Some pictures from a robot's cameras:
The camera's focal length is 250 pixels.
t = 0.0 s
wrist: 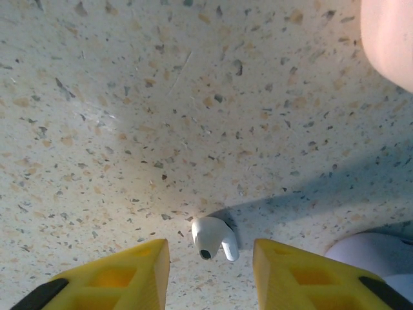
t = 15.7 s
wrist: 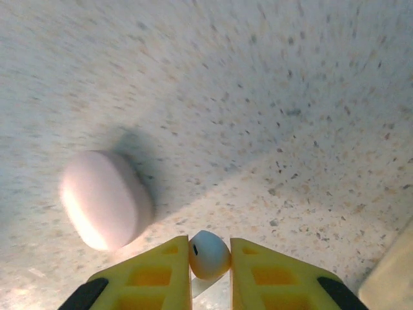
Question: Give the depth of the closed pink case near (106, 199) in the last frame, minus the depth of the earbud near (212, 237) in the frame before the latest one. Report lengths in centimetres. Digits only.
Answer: 3.9

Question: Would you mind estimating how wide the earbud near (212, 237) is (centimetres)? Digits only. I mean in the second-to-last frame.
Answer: 1.5

